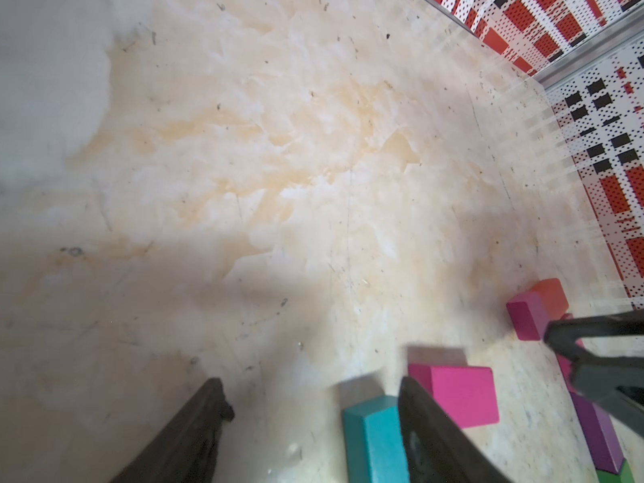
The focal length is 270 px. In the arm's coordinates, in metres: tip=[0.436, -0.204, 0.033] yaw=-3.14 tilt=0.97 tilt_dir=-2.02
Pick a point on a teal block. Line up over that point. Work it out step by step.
Teal block: at (370, 420)
Where the gripper would land: (280, 386)
Error right in the picture ≈ 0.036 m
Error up in the picture ≈ -0.013 m
Picture right, in the arm's axes = (cos(yaw), sin(yaw)) = (cos(-3.14), sin(-3.14)) = (-1.000, -0.002)
Picture up, in the arm's axes = (-sin(yaw), cos(yaw)) = (0.002, -1.000)
Move = error right * picture right + error up * picture up = 0.036 * (-1.000, -0.002) + (-0.013) * (0.002, -1.000) = (-0.036, 0.013) m
Goal = tip + move = (0.436, -0.204) + (-0.036, 0.013) = (0.400, -0.191) m
Length of the move = sqrt((-0.036)^2 + 0.013^2) = 0.038 m
Lined up before moving (within 0.02 m)? 0.038 >= 0.02, so no
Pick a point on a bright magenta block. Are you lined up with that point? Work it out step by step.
Bright magenta block: at (461, 388)
Where the gripper would land: (280, 386)
Error right in the picture ≈ 0.103 m
Error up in the picture ≈ -0.006 m
Picture right, in the arm's axes = (cos(yaw), sin(yaw)) = (cos(-3.14), sin(-3.14)) = (-1.000, -0.002)
Picture up, in the arm's axes = (-sin(yaw), cos(yaw)) = (0.002, -1.000)
Move = error right * picture right + error up * picture up = 0.103 * (-1.000, -0.002) + (-0.006) * (0.002, -1.000) = (-0.103, 0.006) m
Goal = tip + move = (0.436, -0.204) + (-0.103, 0.006) = (0.333, -0.198) m
Length of the move = sqrt((-0.103)^2 + 0.006^2) = 0.103 m
Lined up (within 0.02 m)? 0.103 >= 0.02, so no
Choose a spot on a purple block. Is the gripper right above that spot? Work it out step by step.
Purple block: at (601, 438)
Where the gripper would land: (280, 386)
Error right in the picture ≈ 0.307 m
Error up in the picture ≈ -0.056 m
Picture right, in the arm's axes = (cos(yaw), sin(yaw)) = (cos(-3.14), sin(-3.14)) = (-1.000, -0.002)
Picture up, in the arm's axes = (-sin(yaw), cos(yaw)) = (0.002, -1.000)
Move = error right * picture right + error up * picture up = 0.307 * (-1.000, -0.002) + (-0.056) * (0.002, -1.000) = (-0.307, 0.055) m
Goal = tip + move = (0.436, -0.204) + (-0.307, 0.055) = (0.129, -0.149) m
Length of the move = sqrt((-0.307)^2 + 0.055^2) = 0.312 m
Lined up (within 0.02 m)? 0.312 >= 0.02, so no
